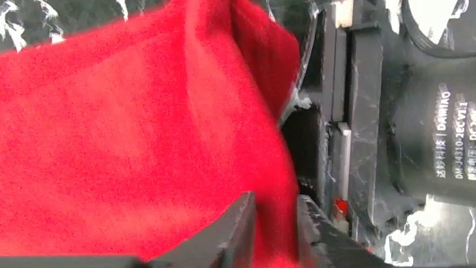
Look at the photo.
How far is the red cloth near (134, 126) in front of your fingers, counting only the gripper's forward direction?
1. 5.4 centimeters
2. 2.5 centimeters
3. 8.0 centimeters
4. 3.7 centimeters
4

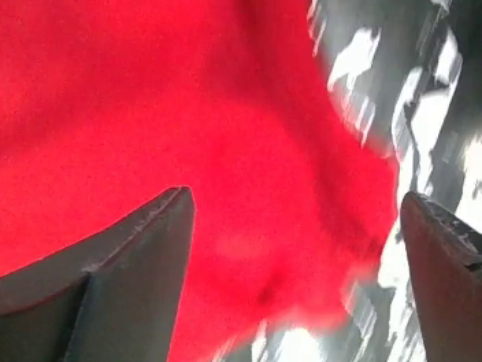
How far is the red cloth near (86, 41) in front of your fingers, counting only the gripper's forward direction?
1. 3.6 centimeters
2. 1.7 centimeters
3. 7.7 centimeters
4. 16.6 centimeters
3

